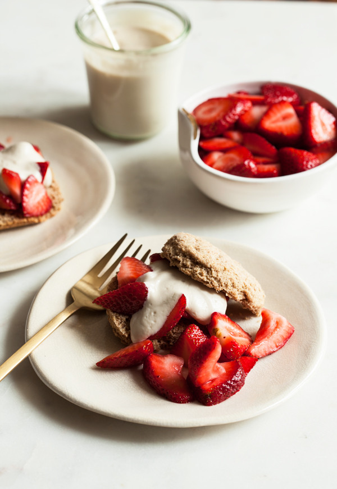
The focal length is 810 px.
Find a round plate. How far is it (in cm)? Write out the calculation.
Location: (130, 384)
Endpoints: (31, 355), (323, 343)
Span in the image = sqrt((323 - 31)**2 + (355 - 343)**2) = 292 px
True span ~ 19.1 cm
Distance from the camera = focal length * true span / span in the image = 810 * 19.1 / 292 = 53.0 cm
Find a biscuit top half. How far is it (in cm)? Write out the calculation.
Location: (213, 269)
Endpoints: (167, 240), (264, 301)
Span in the image = sqrt((264 - 167)**2 + (301 - 240)**2) = 115 px
True span ~ 7.7 cm
Distance from the camera = focal length * true span / span in the image = 810 * 7.7 / 115 = 54.2 cm
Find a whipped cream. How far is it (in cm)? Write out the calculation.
Location: (168, 297)
Endpoints: (131, 316), (222, 293)
Span in the image = sqrt((222 - 131)**2 + (316 - 293)**2) = 94 px
True span ~ 6.2 cm
Distance from the camera = focal length * true span / span in the image = 810 * 6.2 / 94 = 53.4 cm
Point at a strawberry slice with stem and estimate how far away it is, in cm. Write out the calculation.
Location: (127, 356)
Endpoints: (97, 366), (153, 346)
Span in the image = sqrt((153 - 97)**2 + (366 - 346)**2) = 59 px
True span ~ 3.8 cm
Distance from the camera = focal length * true span / span in the image = 810 * 3.8 / 59 = 52.2 cm
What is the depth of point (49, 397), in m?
0.525
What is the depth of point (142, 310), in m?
0.537
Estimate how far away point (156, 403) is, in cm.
50.4
